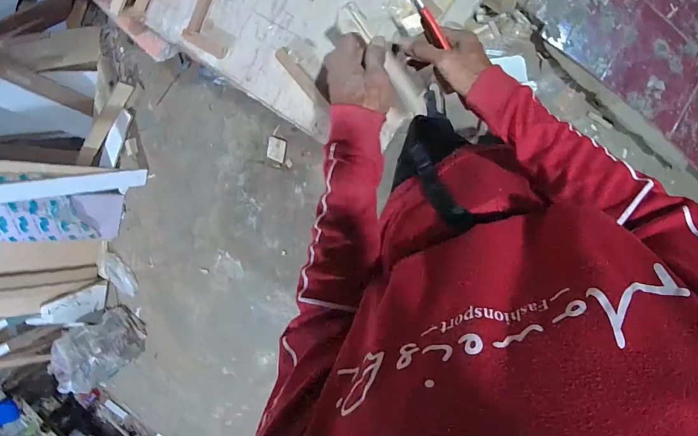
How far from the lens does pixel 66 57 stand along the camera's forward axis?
61.21 inches

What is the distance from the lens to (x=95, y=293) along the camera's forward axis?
2130 millimetres

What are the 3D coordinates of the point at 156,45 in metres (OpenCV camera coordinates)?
(-0.422, -0.353, 0.710)

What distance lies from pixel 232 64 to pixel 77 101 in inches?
63.87

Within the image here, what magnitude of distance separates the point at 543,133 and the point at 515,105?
4.1 cm

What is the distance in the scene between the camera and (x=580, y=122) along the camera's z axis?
107.4 centimetres

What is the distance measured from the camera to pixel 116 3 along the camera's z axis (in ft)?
1.692

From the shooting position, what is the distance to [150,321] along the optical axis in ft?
7.165

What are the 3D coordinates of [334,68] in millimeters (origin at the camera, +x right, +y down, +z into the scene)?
(-17, -161, 404)

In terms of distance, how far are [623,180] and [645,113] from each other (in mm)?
927

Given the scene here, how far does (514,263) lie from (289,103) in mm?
427

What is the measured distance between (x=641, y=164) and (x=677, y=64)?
1.237 ft

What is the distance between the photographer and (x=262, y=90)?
0.583 m

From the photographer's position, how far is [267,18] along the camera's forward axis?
21.06 inches

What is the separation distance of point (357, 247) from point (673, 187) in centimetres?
125.6

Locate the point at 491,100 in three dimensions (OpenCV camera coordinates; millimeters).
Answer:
(150, -122, 382)

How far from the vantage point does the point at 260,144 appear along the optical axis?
1.474m

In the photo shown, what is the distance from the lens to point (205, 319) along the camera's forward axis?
76.97 inches
